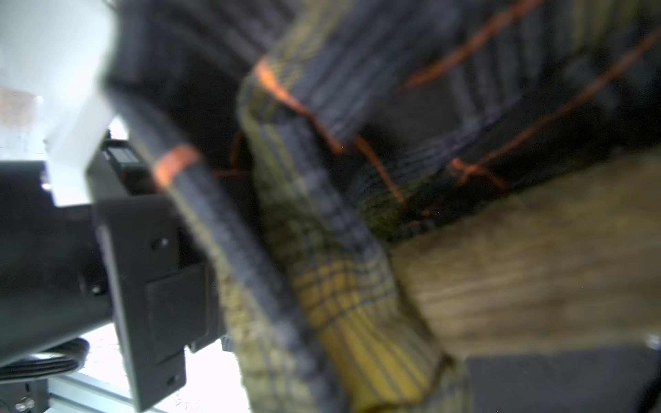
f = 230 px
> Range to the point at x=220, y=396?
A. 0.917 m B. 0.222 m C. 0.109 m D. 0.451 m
B
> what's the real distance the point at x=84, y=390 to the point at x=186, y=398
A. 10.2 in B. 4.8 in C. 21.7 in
B
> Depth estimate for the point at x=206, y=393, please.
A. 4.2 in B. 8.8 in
B
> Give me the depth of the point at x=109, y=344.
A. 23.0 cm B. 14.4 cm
A
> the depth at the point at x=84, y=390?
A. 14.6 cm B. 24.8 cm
B
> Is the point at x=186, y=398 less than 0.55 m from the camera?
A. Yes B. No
A
